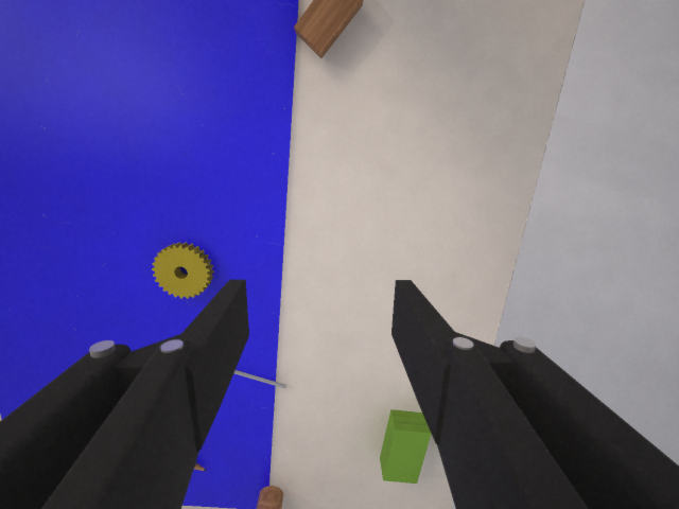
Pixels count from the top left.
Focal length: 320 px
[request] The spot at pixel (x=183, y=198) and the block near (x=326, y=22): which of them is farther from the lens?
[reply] It's the spot at pixel (x=183, y=198).
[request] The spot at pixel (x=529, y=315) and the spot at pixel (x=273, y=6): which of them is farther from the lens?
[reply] It's the spot at pixel (x=529, y=315).
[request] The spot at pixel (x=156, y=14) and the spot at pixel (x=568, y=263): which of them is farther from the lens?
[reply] It's the spot at pixel (x=568, y=263).
